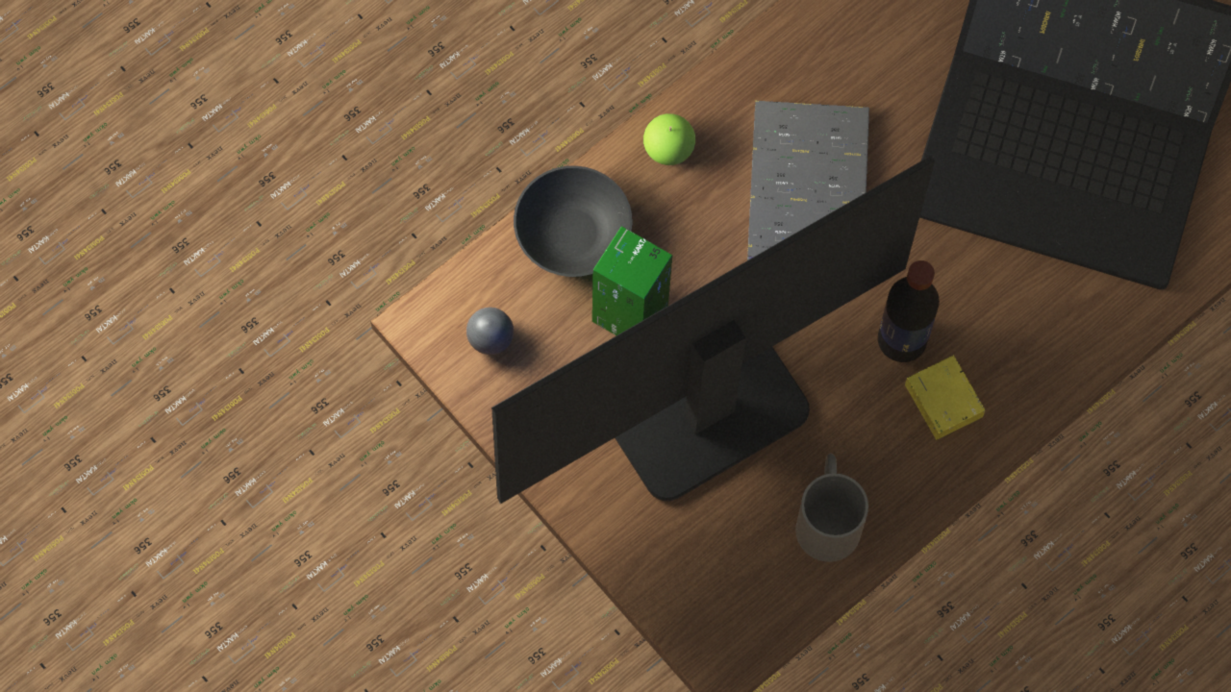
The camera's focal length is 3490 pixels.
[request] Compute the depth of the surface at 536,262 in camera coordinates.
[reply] around 4.16m
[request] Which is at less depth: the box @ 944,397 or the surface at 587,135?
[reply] the box @ 944,397
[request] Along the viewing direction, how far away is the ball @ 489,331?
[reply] around 4.11m
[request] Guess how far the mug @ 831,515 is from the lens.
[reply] around 4.10m
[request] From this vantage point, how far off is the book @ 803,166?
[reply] around 4.23m
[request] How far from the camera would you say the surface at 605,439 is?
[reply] around 4.03m
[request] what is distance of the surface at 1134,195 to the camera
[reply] around 4.23m
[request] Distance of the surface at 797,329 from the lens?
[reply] around 4.08m
